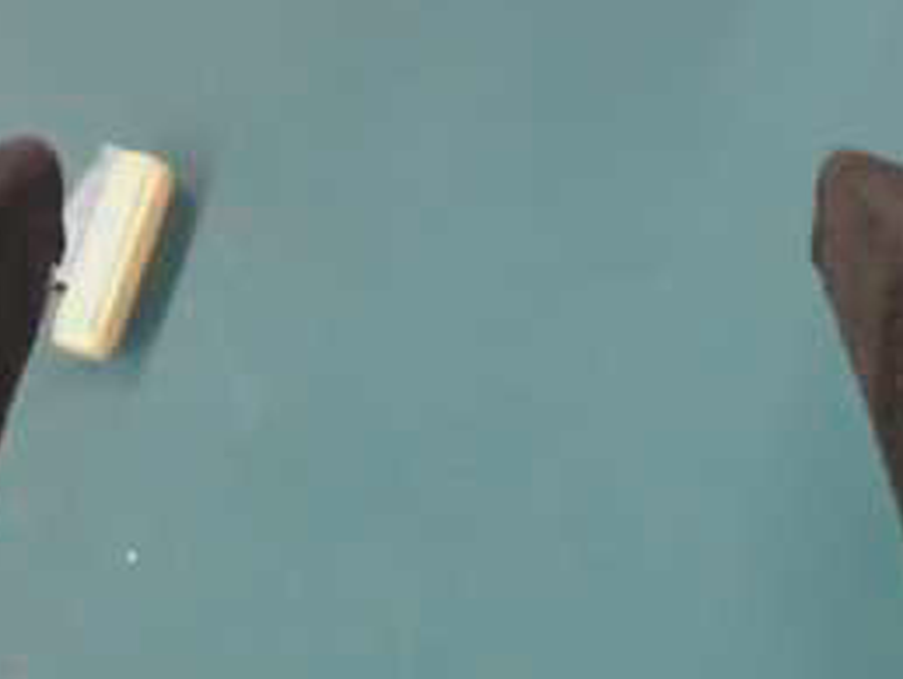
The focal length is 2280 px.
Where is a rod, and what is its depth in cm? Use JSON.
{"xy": [113, 250], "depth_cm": 27.0}
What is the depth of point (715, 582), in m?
0.27
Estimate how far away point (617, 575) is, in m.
0.27
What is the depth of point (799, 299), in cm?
28.0
